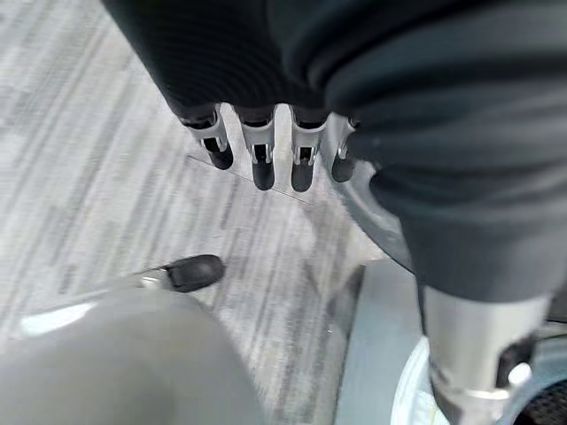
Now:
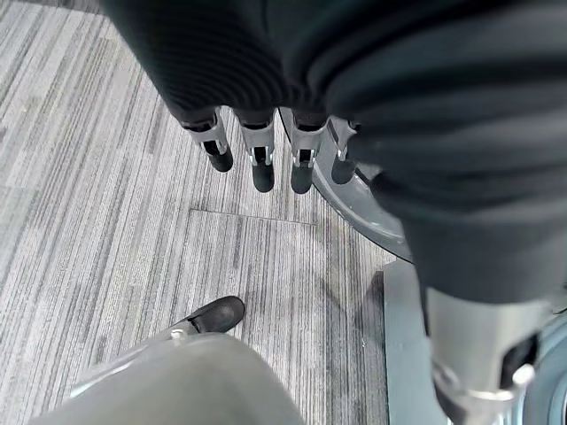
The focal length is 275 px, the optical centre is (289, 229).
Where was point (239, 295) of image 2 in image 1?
[221, 256]
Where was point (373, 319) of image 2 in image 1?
[345, 308]
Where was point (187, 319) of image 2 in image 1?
[164, 267]
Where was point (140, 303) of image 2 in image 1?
[117, 240]
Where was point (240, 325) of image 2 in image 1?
[216, 285]
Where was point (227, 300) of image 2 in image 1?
[207, 258]
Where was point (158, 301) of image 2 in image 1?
[136, 242]
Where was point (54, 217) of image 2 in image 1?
[38, 126]
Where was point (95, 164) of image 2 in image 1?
[94, 80]
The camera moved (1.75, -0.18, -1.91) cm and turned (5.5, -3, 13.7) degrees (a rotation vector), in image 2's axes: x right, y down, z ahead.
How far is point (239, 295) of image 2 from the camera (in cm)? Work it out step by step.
Same point in image 1: (221, 256)
Lens distortion: small
Without the rotation = (221, 256) rotated by (-5.5, 3, -13.7) degrees = (246, 296)
Shift in x = 246 − 239 = 7 px, too small to triangulate
Estimated depth ≈ 56.9 cm
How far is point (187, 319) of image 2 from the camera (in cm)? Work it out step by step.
Same point in image 1: (164, 267)
Lens distortion: small
Without the rotation = (164, 267) rotated by (-5.5, 3, -13.7) degrees = (194, 320)
Shift in x = 194 − 187 = 7 px, too small to triangulate
Estimated depth ≈ 51.4 cm
